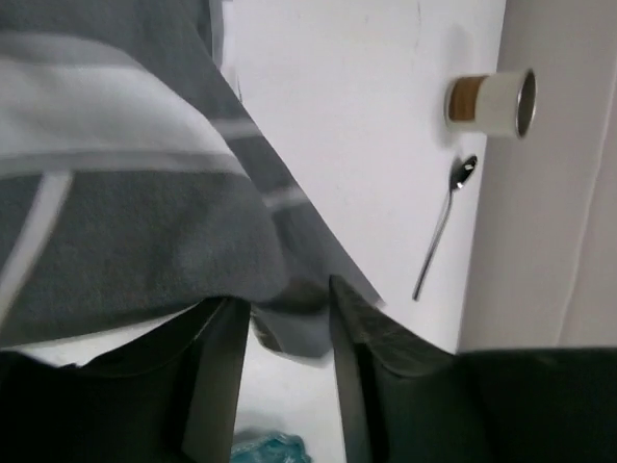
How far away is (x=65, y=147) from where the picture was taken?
152 mm

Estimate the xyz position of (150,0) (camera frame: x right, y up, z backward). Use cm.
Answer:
(-6.9, 10.1, -17.6)

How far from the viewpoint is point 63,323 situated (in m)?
0.15

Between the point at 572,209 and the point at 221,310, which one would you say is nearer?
the point at 221,310

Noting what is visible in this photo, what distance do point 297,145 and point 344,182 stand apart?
7.0 centimetres

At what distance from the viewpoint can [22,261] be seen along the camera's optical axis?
14.8 cm

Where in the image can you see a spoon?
(440, 231)

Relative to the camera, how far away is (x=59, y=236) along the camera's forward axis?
150 millimetres

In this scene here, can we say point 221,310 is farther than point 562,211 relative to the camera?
No

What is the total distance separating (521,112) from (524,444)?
1.703 feet

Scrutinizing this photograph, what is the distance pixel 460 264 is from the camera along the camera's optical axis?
2.111 feet

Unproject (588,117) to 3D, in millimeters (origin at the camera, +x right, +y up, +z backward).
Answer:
(405, 165, -591)

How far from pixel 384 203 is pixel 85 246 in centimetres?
31.3

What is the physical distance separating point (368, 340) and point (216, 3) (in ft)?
0.66

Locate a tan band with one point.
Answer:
(464,99)

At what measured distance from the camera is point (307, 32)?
0.29 metres

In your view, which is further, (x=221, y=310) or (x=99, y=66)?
(x=99, y=66)

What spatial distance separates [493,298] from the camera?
714mm

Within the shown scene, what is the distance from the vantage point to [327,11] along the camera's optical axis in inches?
11.80
